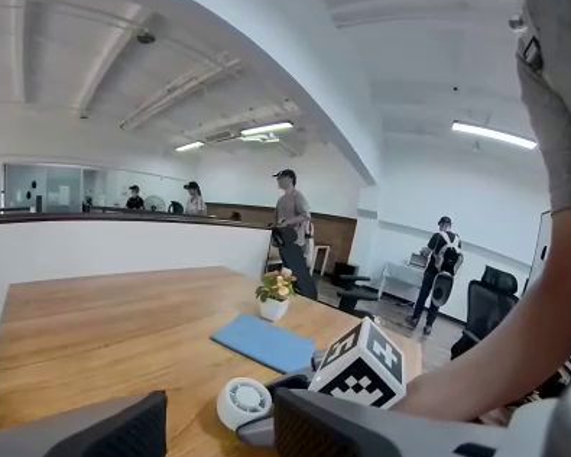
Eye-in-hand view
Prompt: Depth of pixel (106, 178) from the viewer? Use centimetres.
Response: I'd say 484.2 centimetres.

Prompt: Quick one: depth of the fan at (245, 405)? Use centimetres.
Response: Roughly 21.1 centimetres.

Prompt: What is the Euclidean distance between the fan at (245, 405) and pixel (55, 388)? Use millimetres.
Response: Just about 292 millimetres.

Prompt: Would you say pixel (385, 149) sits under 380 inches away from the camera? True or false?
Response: True

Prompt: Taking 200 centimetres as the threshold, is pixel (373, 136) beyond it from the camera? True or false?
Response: True

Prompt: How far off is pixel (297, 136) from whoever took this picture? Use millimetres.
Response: Estimated at 5428 millimetres.

